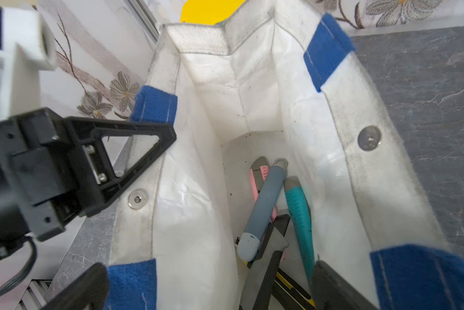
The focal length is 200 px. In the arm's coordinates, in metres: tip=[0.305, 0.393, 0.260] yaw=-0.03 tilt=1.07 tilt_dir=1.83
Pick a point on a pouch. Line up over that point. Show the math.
Pouch: at (187, 203)
Where the gripper would land: (285, 286)
Gap right in the picture: about -0.048 m
Gap up in the picture: about 0.058 m
Picture right, in the arm's axes = (cos(yaw), sin(yaw)) = (cos(-0.03), sin(-0.03)) = (1.000, -0.030)
Picture up, in the arm's axes = (-sin(yaw), cos(yaw)) = (0.030, 1.000)
Move = gap right * picture right + gap up * picture up = -0.048 * (1.000, -0.030) + 0.058 * (0.030, 1.000) = (-0.046, 0.059) m
Target = tip + move = (0.305, 0.393) + (-0.046, 0.059) = (0.259, 0.452) m
Distance to move = sqrt((-0.046)^2 + 0.059^2) = 0.075 m
Lined up already (within 0.02 m)? 0.075 >= 0.02, so no
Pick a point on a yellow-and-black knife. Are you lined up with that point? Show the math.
Yellow-and-black knife: at (294, 301)
Where the gripper would land: (285, 286)
Gap right in the picture: about 0.008 m
Gap up in the picture: about -0.016 m
Picture right, in the arm's axes = (cos(yaw), sin(yaw)) = (cos(-0.03), sin(-0.03)) = (1.000, -0.030)
Picture up, in the arm's axes = (-sin(yaw), cos(yaw)) = (0.030, 1.000)
Move = gap right * picture right + gap up * picture up = 0.008 * (1.000, -0.030) + (-0.016) * (0.030, 1.000) = (0.008, -0.016) m
Target = tip + move = (0.305, 0.393) + (0.008, -0.016) = (0.313, 0.377) m
Distance to move = sqrt(0.008^2 + (-0.016)^2) = 0.018 m
Lined up (within 0.02 m)? 0.018 < 0.02, so yes
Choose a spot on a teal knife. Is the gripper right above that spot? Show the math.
Teal knife: at (300, 222)
Where the gripper would land: (285, 286)
Gap right in the picture: about 0.034 m
Gap up in the picture: about 0.071 m
Picture right, in the arm's axes = (cos(yaw), sin(yaw)) = (cos(-0.03), sin(-0.03)) = (1.000, -0.030)
Picture up, in the arm's axes = (-sin(yaw), cos(yaw)) = (0.030, 1.000)
Move = gap right * picture right + gap up * picture up = 0.034 * (1.000, -0.030) + 0.071 * (0.030, 1.000) = (0.036, 0.070) m
Target = tip + move = (0.305, 0.393) + (0.036, 0.070) = (0.341, 0.463) m
Distance to move = sqrt(0.036^2 + 0.070^2) = 0.079 m
Lined up (within 0.02 m)? 0.079 >= 0.02, so no
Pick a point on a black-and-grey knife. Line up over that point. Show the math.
Black-and-grey knife: at (259, 285)
Where the gripper would land: (285, 286)
Gap right in the picture: about -0.023 m
Gap up in the picture: about -0.001 m
Picture right, in the arm's axes = (cos(yaw), sin(yaw)) = (cos(-0.03), sin(-0.03)) = (1.000, -0.030)
Picture up, in the arm's axes = (-sin(yaw), cos(yaw)) = (0.030, 1.000)
Move = gap right * picture right + gap up * picture up = -0.023 * (1.000, -0.030) + (-0.001) * (0.030, 1.000) = (-0.023, 0.000) m
Target = tip + move = (0.305, 0.393) + (-0.023, 0.000) = (0.282, 0.393) m
Distance to move = sqrt((-0.023)^2 + 0.000^2) = 0.023 m
Lined up already (within 0.02 m)? 0.023 >= 0.02, so no
